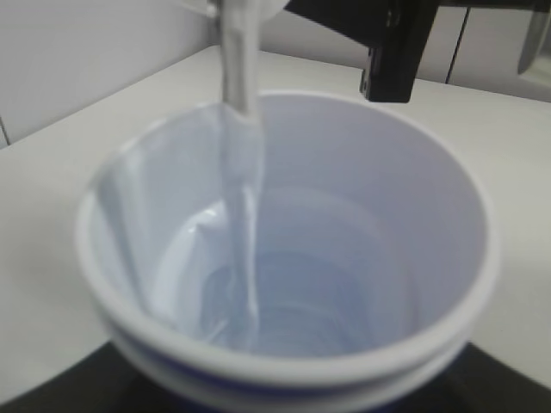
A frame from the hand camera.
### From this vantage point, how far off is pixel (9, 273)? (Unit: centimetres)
27 cm

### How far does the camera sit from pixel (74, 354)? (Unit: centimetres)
22 cm

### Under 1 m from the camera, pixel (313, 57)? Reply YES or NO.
YES

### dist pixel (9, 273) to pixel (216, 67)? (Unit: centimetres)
41 cm

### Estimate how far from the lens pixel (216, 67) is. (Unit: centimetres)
60 cm

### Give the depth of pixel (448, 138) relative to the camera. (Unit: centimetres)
46 cm

